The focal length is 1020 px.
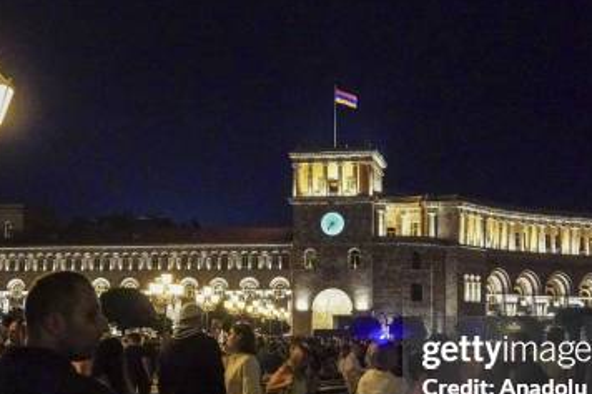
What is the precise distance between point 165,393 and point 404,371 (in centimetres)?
253

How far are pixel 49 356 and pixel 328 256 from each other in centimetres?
7498

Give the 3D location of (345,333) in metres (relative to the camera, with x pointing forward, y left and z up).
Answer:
(41.39, -2.01, -5.59)

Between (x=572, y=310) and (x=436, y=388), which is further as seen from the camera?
(x=572, y=310)

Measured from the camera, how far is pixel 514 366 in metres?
10.7

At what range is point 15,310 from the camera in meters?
13.2

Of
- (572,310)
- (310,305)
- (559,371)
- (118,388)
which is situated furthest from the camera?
(310,305)

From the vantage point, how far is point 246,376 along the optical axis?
8.79m

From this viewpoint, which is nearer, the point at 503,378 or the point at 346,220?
the point at 503,378

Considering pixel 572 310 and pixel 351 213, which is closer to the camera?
pixel 572 310

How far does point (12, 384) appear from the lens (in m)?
2.80

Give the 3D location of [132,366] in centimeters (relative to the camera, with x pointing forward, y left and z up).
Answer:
(1262, 204, -212)

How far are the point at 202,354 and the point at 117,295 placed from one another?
94.2 ft

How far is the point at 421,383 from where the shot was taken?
831 centimetres

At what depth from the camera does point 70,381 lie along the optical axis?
2777mm

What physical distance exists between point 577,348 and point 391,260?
2606 inches

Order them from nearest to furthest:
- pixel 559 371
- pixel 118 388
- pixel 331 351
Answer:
pixel 118 388
pixel 559 371
pixel 331 351

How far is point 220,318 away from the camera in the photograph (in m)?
20.0

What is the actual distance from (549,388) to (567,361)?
2.86ft

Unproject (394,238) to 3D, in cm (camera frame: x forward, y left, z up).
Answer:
(7890, -770, -324)

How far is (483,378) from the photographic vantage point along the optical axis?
9620mm

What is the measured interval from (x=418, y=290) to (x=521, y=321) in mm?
58323

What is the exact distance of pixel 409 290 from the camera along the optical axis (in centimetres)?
7897
